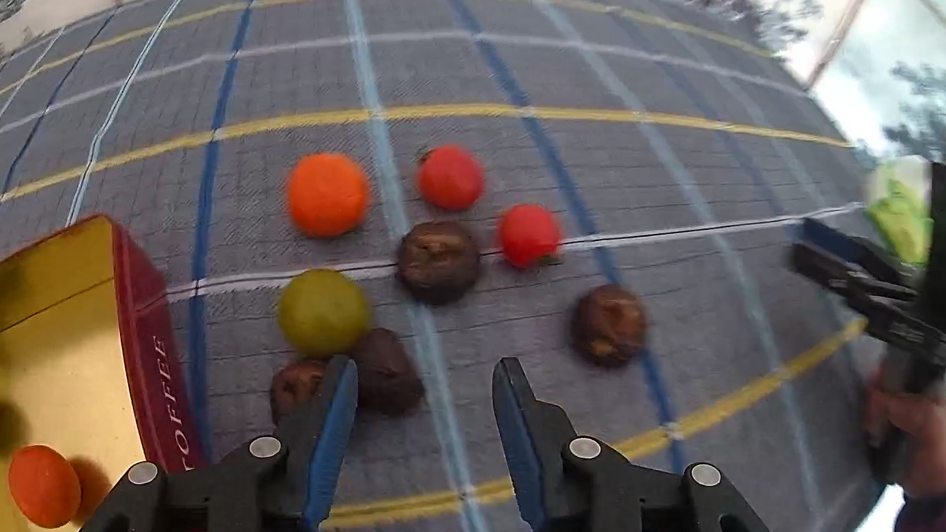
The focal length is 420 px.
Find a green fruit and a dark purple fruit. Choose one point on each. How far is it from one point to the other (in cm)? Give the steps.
Green fruit: pixel (324, 315), depth ≈ 15.2 cm
Dark purple fruit: pixel (388, 382), depth ≈ 14.5 cm
Offset in the image plane ≈ 3.4 cm
Depth offset = 15.2 - 14.5 = 0.7 cm
Straight-line distance = √(offset in the image plane² + depth offset²) = √(3.4² + 0.7²) = 3.5 cm
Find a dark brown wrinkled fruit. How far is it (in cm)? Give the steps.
Position in the image: (438, 254)
Edge pixels: (396, 262), (480, 262)
Size in pixels = 480 - 396 = 84 px
Actual size ≈ 3.6 cm
Distance = focal length × actual size / size in pixels = 420 × 3.6 / 84 = 18.0 cm
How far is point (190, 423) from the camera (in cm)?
14.5
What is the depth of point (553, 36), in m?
0.344
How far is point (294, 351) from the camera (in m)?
0.173
